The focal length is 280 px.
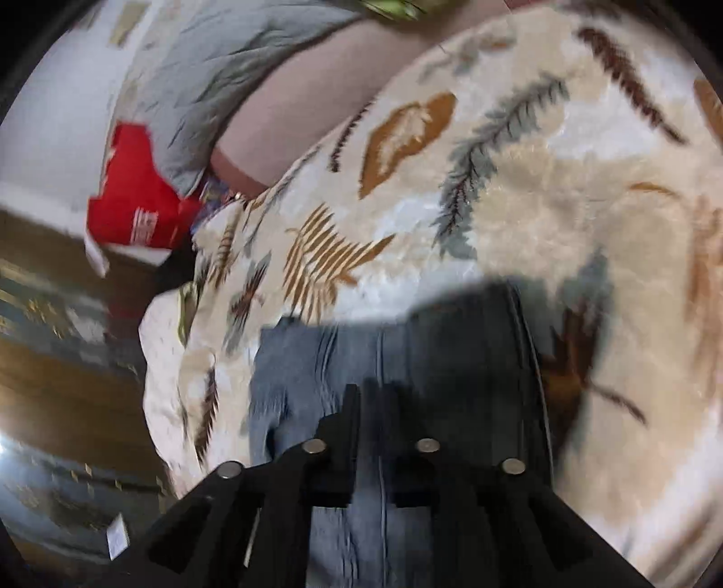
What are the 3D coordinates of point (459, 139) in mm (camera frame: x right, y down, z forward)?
(81, -157, 198)

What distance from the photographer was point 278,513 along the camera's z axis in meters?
0.052

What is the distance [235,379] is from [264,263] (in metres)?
0.170

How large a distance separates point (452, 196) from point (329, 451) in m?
0.191

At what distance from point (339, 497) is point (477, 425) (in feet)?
0.251

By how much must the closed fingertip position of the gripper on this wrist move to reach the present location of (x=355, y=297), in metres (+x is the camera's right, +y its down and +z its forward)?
(-0.010, -0.053, 0.095)

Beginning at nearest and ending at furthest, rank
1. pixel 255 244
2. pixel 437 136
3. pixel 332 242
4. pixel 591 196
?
pixel 591 196
pixel 437 136
pixel 332 242
pixel 255 244

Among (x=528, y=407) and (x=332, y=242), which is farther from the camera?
(x=332, y=242)

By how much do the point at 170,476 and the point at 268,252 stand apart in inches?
28.02

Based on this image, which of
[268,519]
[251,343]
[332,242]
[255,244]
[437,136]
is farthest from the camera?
[255,244]

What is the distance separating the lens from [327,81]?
0.346 meters

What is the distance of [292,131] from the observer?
0.434 m

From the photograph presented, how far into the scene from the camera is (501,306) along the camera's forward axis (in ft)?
0.440

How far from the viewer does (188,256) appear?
2.326 ft

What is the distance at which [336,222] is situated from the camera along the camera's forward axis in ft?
0.934

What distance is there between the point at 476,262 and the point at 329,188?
23.3 cm

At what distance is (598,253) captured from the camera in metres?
0.105

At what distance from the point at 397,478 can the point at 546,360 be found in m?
0.101

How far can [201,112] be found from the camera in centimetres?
36.3

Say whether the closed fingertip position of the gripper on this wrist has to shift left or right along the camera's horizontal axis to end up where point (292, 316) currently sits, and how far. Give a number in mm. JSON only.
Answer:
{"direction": "left", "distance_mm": 80}

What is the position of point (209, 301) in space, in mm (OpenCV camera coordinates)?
(-315, -34, 494)

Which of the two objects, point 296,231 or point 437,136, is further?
point 296,231

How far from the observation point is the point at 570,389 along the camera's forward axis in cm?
10.8

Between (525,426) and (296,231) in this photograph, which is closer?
(525,426)

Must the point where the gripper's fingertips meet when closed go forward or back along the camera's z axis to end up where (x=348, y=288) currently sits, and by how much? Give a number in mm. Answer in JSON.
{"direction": "forward", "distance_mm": 105}

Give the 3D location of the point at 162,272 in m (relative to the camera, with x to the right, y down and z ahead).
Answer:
(-0.621, -0.140, 0.672)

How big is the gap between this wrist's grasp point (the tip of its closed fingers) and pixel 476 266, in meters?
0.103
